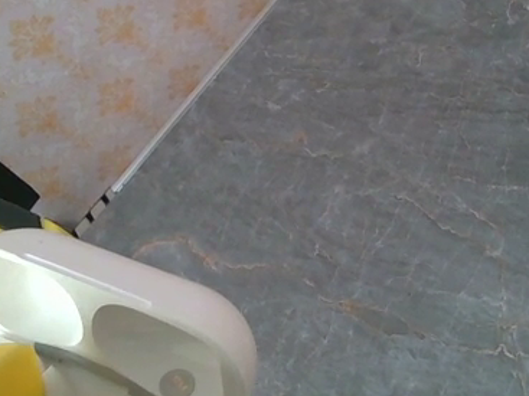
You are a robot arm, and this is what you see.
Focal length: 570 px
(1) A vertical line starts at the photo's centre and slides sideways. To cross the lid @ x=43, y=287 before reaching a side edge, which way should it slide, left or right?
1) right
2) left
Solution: 2) left
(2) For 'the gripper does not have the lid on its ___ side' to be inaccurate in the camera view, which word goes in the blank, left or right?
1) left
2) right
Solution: 1) left
